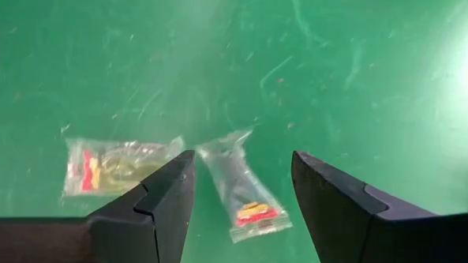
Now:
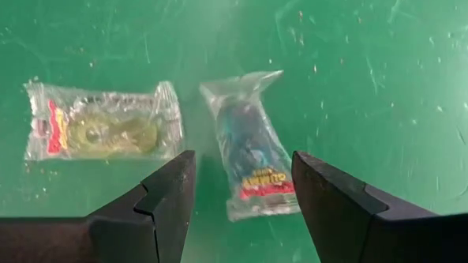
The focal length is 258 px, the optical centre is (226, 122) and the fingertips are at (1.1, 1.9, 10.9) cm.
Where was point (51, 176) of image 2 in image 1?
[83, 208]
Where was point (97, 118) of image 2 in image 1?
[122, 163]
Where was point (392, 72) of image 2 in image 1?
[346, 127]
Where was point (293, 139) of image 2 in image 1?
[271, 180]
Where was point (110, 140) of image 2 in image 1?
[132, 180]
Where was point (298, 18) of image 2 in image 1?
[277, 84]
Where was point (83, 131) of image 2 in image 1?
[110, 173]
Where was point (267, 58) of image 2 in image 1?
[254, 117]
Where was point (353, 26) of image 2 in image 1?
[319, 91]
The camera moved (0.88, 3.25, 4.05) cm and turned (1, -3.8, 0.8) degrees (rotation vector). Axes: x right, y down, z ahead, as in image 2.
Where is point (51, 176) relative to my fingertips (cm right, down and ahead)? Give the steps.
In image 1: (83, 208)
Lens distortion: small
Corrected for the turn = (83, 208) rotated by (-1, 3.8, -0.8) degrees = (105, 212)
Parallax in x = 105 - 51 = 54 px
Pixels from centre = 105 - 226 = -121 px
Depth = (focal length · move right - pixels from centre · move ahead) / parallax = (258 · 0.88 - (-121) · 4.05) / 54 = (227.04 - (-490.05)) / 54 = 717.09 / 54 = 13.3 cm
Right of the camera ≈ -9.2 cm
Down from the camera ≈ 2.8 cm
Offset = (right, down, depth) - fingertips = (-9.2, 2.8, 13.3) - (1.1, 1.9, 10.9) = (-10.3, 0.9, 2.4) cm
Would closing now pinch that exact spot? no
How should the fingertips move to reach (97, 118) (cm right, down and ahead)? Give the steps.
In image 1: (122, 163)
Lens distortion: small
Corrected for the turn = (122, 163) rotated by (-1, 3.8, -0.8) degrees = (142, 168)
Parallax in y = 168 - 118 = 50 px
Pixels from centre = 168 - 122 = 46 px
Depth = (focal length · move down - pixels from centre · move ahead) / parallax = (258 · 3.25 - 46 · 4.05) / 50 = (838.5 - 186.3) / 50 = 652.2 / 50 = 13.0 cm
Right of the camera = (x - centre x) · depth / focal length = (97 - 226) · 13.0 / 258 = -6.5 cm
Down from the camera = (y - centre y) · depth / focal length = (118 - 122) · 13.0 / 258 = -0.2 cm
Offset = (right, down, depth) - fingertips = (-6.5, -0.2, 13.0) - (1.1, 1.9, 10.9) = (-7.6, -2.1, 2.1) cm
Would closing now pinch that exact spot? no
